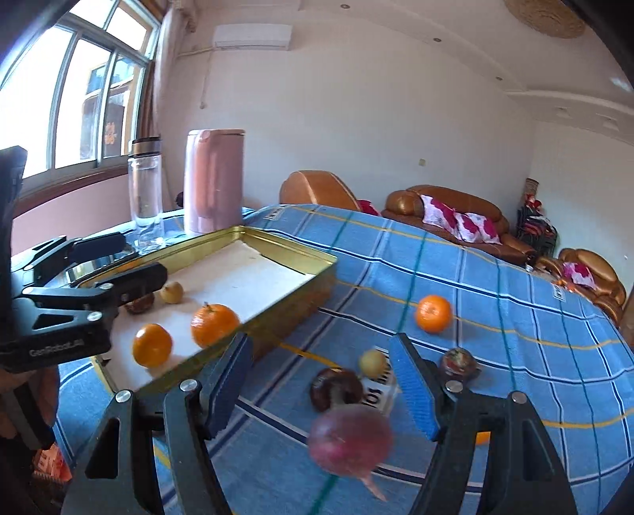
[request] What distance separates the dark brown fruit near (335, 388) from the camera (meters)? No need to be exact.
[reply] Roughly 0.16 m from the viewpoint.
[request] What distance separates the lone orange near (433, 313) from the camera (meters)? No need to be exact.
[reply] Roughly 0.26 m from the viewpoint.
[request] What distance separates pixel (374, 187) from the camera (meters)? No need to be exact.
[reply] Roughly 2.61 m from the viewpoint.
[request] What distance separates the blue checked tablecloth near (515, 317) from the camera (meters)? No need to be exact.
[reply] Roughly 0.29 m from the viewpoint.
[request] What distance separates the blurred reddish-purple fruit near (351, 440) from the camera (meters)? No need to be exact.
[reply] Roughly 0.11 m from the viewpoint.
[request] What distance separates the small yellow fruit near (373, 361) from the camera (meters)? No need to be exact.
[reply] Roughly 0.20 m from the viewpoint.
